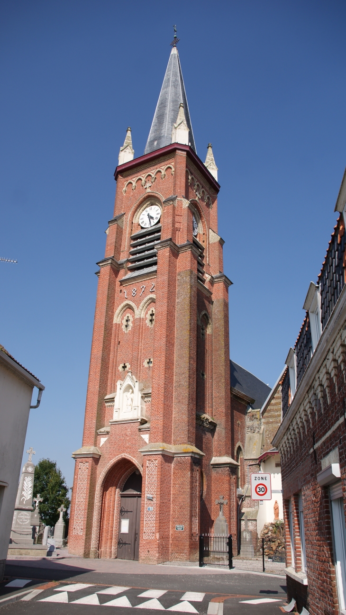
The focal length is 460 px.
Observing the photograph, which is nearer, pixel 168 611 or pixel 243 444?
pixel 168 611

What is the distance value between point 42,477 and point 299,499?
50.5 metres

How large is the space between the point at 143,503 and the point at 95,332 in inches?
364

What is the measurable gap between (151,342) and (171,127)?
1590 centimetres

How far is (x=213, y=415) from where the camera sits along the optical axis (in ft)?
78.9

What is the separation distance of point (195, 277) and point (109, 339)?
5.63 m

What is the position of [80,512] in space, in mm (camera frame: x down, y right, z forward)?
(9068, -4099, 20500)

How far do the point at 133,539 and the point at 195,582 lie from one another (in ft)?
26.5

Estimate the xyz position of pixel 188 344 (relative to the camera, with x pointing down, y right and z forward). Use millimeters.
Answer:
(1710, 739, 21578)

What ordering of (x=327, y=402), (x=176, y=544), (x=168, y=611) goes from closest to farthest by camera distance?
(x=327, y=402) → (x=168, y=611) → (x=176, y=544)

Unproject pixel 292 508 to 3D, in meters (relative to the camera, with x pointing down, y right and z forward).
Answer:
(3.98, 2.36, 9.16)

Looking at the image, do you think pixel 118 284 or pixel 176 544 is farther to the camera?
pixel 118 284

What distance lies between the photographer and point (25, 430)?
1366 centimetres

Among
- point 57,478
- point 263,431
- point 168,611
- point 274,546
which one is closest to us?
point 168,611

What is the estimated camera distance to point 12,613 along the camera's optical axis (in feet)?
28.5

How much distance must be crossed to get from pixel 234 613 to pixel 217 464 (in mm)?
14171

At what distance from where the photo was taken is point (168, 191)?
26641 millimetres

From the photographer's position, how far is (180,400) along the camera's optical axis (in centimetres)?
2056

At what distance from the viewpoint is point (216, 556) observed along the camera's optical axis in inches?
770

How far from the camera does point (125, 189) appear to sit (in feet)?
95.6

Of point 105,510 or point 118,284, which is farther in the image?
point 118,284

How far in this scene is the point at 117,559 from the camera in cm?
1998

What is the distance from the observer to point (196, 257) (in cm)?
2408
